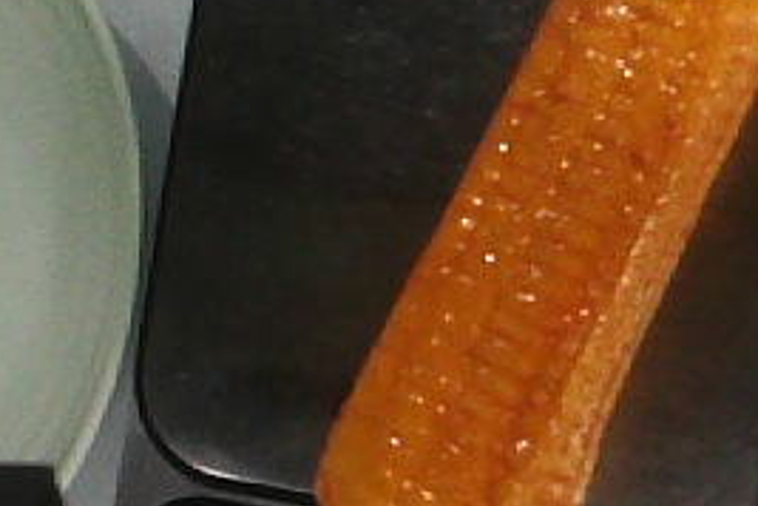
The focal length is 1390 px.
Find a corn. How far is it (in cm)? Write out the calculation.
Position in the image: (464, 439)
Opposite edges: (464, 179), (667, 280)
Span in pixels = √((667 − 464)² + (280 − 179)²) = 227 px
Actual span ≈ 3.6 cm
Distance from the camera = focal length × actual span ÷ span in pixels = 1390 × 3.6 ÷ 227 = 22.0 cm
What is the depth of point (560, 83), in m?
0.22
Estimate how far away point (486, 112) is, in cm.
26.0
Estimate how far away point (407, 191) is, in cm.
26.1
